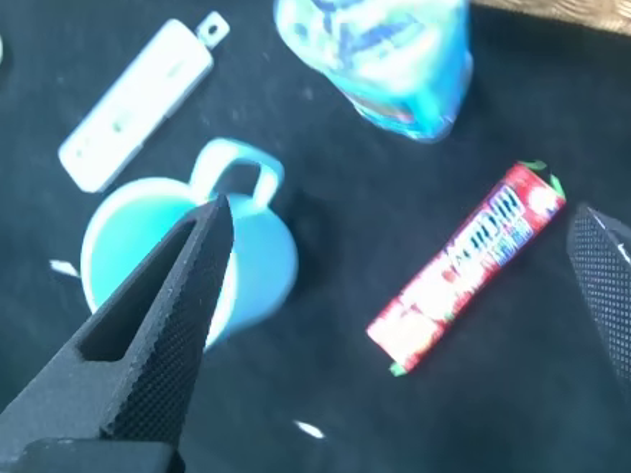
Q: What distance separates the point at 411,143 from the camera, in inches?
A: 10.6 in
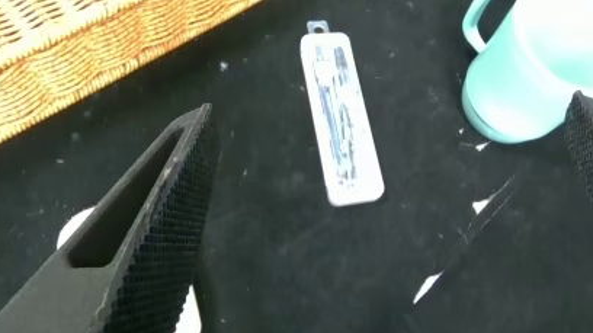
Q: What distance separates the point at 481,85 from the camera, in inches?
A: 12.1 in
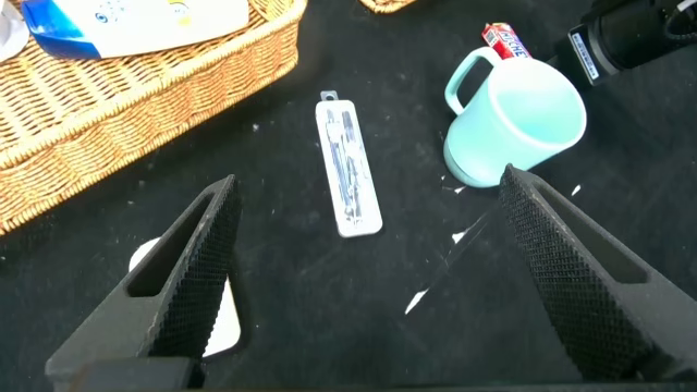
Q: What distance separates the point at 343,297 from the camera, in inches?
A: 10.7 in
